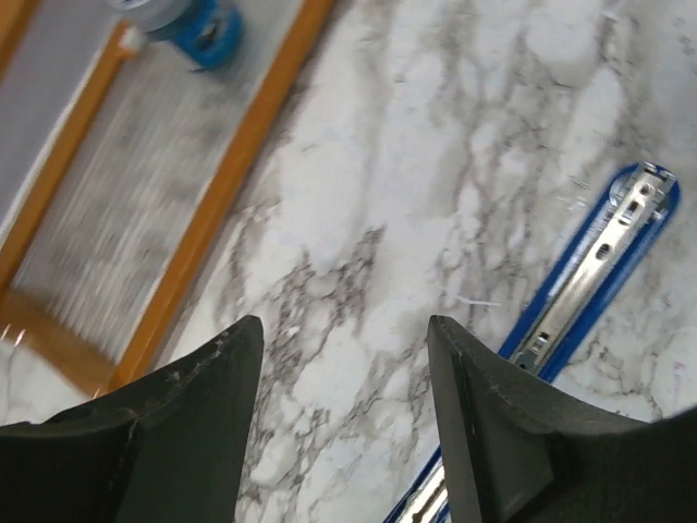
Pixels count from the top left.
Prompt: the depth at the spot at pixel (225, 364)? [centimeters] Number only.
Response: 10.7

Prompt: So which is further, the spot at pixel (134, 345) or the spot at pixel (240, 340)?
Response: spot at pixel (134, 345)

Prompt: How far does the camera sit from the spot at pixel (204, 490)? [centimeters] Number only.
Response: 9.2

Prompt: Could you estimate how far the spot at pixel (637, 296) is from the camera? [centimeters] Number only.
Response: 24.5

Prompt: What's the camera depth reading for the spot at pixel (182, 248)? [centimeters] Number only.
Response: 33.4

